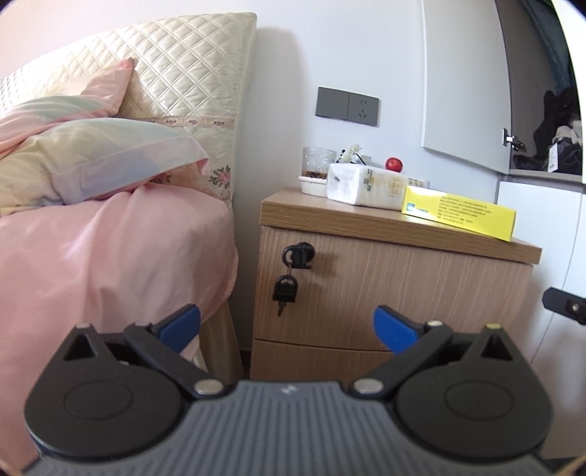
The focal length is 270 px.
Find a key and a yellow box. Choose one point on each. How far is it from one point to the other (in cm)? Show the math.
Key: pixel (285, 285), depth ≈ 28.3 cm
Yellow box: pixel (468, 214), depth ≈ 28.6 cm
Gap across the image ≈ 24.3 cm
Depth gap = 28.6 - 28.3 = 0.3 cm
Total distance = √(gap across the image² + depth gap²) = √(24.3² + 0.3²) = 24.3 cm
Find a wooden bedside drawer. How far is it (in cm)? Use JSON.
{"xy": [292, 362], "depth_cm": 32.4}
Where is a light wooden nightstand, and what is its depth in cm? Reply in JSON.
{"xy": [428, 270], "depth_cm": 28.8}
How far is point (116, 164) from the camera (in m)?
0.28
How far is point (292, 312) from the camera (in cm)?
30.6
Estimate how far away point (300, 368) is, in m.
0.33
